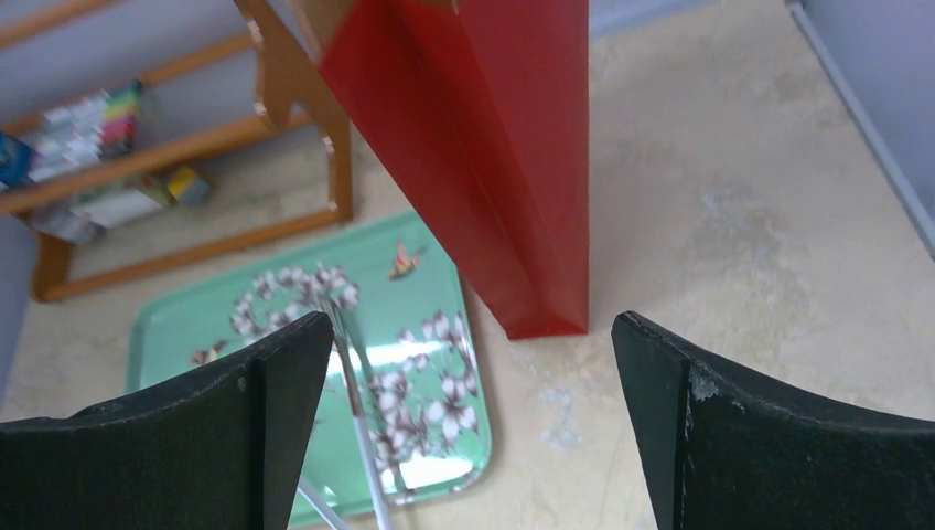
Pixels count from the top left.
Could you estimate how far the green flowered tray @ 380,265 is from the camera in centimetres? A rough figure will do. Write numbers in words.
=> fifty-six centimetres
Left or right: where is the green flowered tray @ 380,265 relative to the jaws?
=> left
